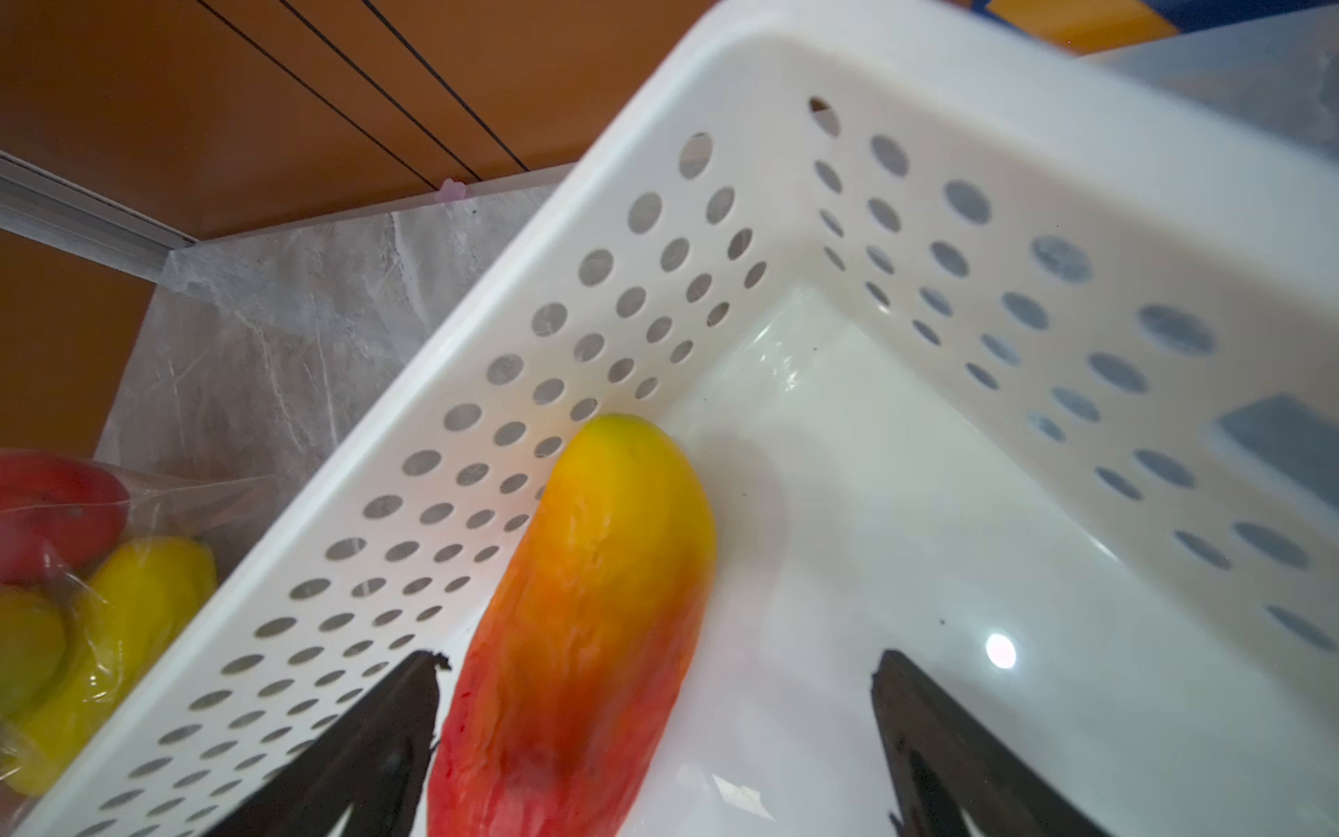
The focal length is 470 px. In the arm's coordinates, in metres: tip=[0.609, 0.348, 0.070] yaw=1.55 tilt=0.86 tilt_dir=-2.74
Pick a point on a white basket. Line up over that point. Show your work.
White basket: at (508, 406)
Where the gripper would land: (730, 643)
Error right in the picture ≈ -0.031 m
Error up in the picture ≈ 0.053 m
Picture right, in the arm's axes = (cos(yaw), sin(yaw)) = (cos(1.55), sin(1.55)) = (0.021, 1.000)
Picture up, in the arm's axes = (-sin(yaw), cos(yaw)) = (-1.000, 0.021)
Move = error right * picture right + error up * picture up = -0.031 * (0.021, 1.000) + 0.053 * (-1.000, 0.021) = (-0.054, -0.030) m
Goal = tip + move = (0.609, 0.348) + (-0.054, -0.030) = (0.555, 0.318) m
Distance to move = sqrt((-0.054)^2 + (-0.030)^2) = 0.062 m
Lined up to begin with (within 0.02 m)? 0.062 >= 0.02, so no
